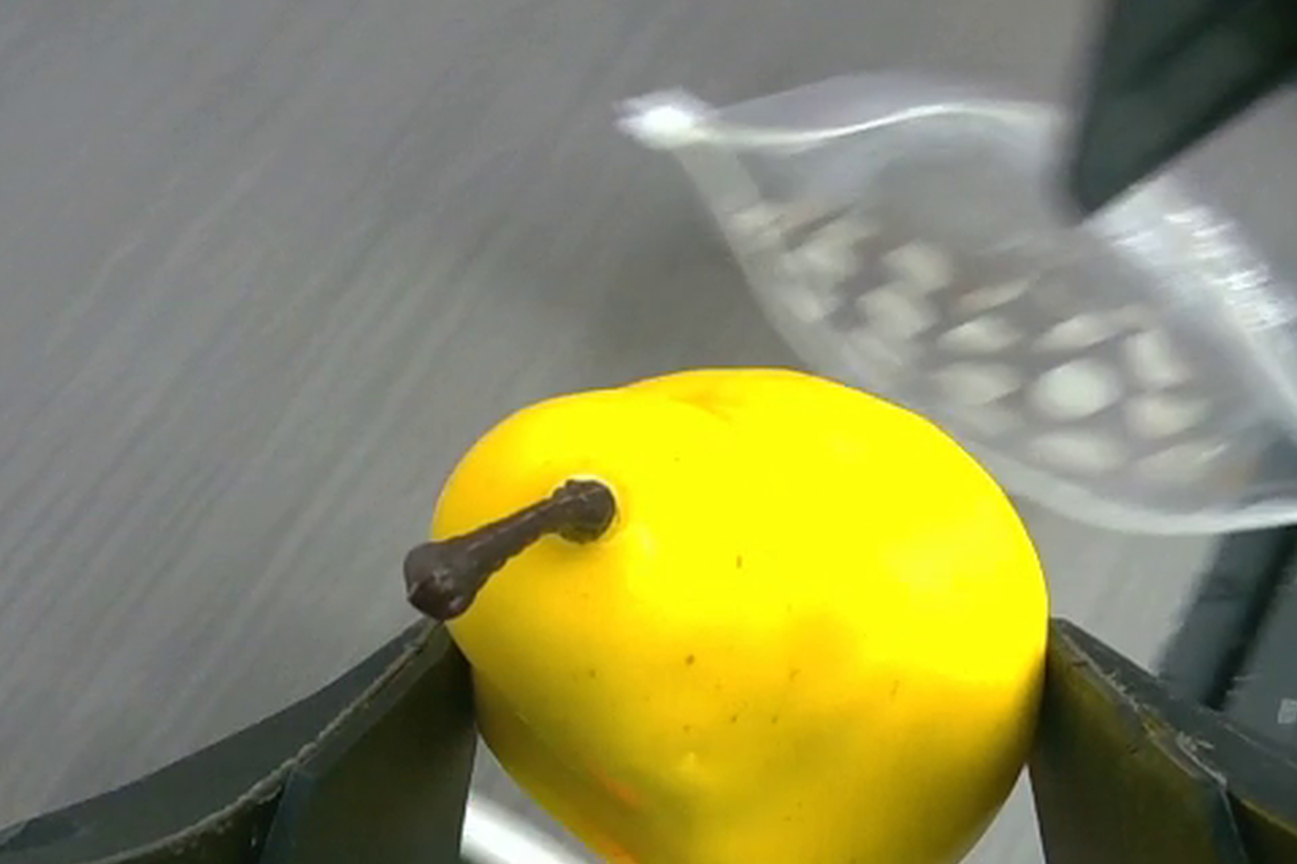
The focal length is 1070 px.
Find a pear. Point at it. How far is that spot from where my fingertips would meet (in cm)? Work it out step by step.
Where the fingertips would meet: pixel (758, 632), depth ≈ 14.9 cm
Pear: pixel (756, 632), depth ≈ 10.7 cm
Ahead = object depth - fingertip depth = 10.7 - 14.9 = -4.2 cm
Right of the fingertips ≈ 0.1 cm
Down from the fingertips ≈ -0.5 cm
Total distance = √(ahead² + right² + down²) = √((-4.2)² + 0.1² + (-0.5)²) = 4.2 cm
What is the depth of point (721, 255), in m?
0.53
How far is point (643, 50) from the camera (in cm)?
54.0
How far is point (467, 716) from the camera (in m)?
0.13
